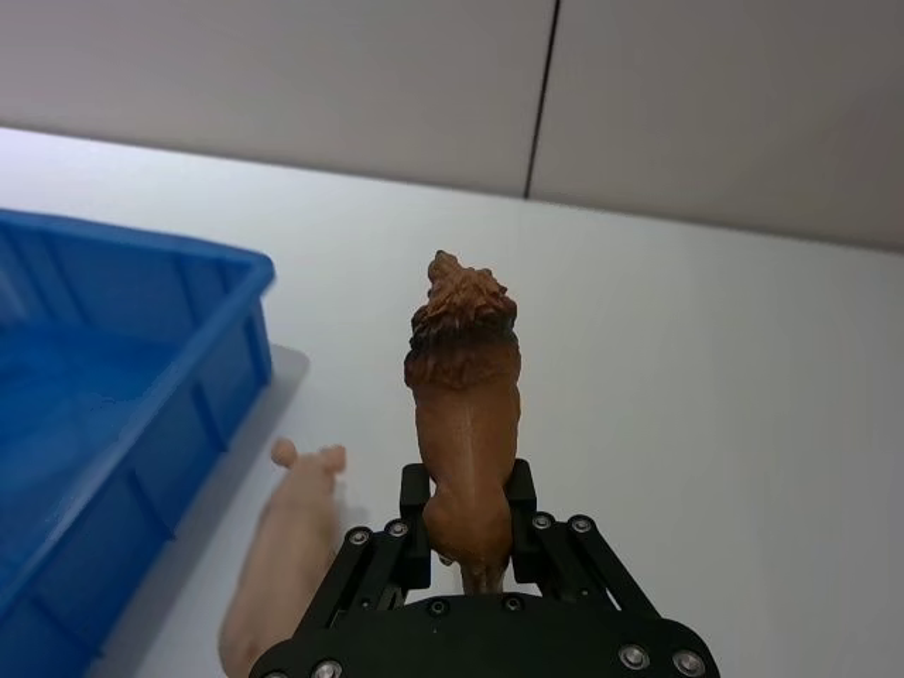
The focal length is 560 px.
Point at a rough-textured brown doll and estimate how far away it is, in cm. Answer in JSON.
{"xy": [462, 363], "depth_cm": 15.9}
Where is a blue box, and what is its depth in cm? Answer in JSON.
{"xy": [136, 367], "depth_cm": 31.0}
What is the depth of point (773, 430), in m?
0.310
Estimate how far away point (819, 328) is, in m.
0.380
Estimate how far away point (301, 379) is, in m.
0.316
